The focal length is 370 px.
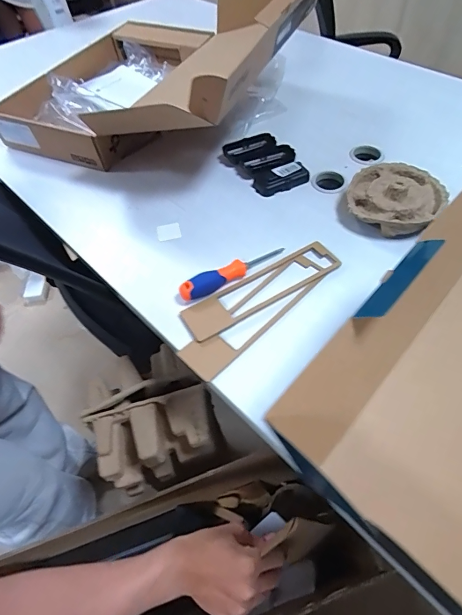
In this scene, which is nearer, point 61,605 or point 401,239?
point 61,605

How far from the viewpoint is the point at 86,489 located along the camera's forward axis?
0.97 meters

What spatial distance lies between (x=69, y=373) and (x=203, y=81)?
1113 mm

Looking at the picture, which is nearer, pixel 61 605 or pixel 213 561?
pixel 61 605

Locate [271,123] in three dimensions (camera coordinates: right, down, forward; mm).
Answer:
(94, -424, 849)

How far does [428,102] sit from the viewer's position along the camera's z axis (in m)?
0.91

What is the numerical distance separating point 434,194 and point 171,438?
2.055ft

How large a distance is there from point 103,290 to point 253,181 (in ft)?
1.13

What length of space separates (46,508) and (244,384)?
0.48m

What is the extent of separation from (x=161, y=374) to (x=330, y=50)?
3.379 ft

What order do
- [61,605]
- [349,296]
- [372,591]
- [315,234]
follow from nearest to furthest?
[61,605]
[349,296]
[315,234]
[372,591]

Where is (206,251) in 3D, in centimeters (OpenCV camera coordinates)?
(-4.1, -9.7, 63.7)

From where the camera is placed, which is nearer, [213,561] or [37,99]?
[213,561]

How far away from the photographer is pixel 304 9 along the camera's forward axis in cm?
69.9

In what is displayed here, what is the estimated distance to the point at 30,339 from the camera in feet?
4.47

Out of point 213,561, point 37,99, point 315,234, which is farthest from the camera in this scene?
point 37,99

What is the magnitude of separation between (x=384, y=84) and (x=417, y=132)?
6.58 inches

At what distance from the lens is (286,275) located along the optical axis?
583 mm

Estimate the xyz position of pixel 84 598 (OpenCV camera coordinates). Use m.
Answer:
(-0.138, 0.274, 0.361)

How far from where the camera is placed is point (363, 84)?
103.6 centimetres

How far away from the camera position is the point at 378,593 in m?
0.96

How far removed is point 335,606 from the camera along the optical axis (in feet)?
3.26

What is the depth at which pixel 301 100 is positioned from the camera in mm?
855
